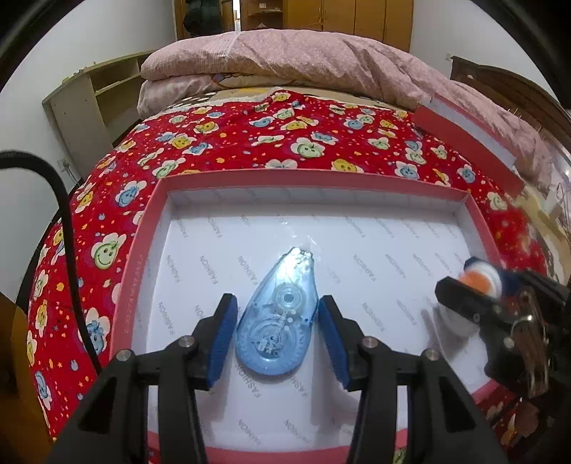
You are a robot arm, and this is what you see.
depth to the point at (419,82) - 44.7cm
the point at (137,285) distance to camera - 11.4cm
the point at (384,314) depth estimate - 12.8cm
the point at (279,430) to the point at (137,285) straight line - 12.2cm
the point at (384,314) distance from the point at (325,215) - 8.6cm
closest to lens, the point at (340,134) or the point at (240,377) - the point at (240,377)
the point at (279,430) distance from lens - 9.2cm
